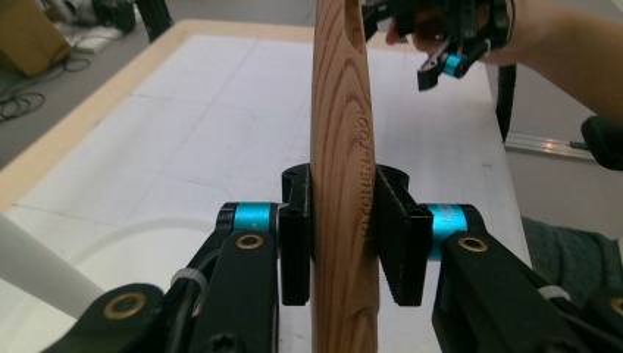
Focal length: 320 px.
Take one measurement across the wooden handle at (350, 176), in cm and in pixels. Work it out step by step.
Real size ≈ 1.8 cm
Opposite edges: (312, 176), (373, 176)
Size in pixels = 373 - 312 = 61 px
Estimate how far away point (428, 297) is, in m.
0.256
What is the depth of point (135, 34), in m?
1.999
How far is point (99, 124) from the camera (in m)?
0.418
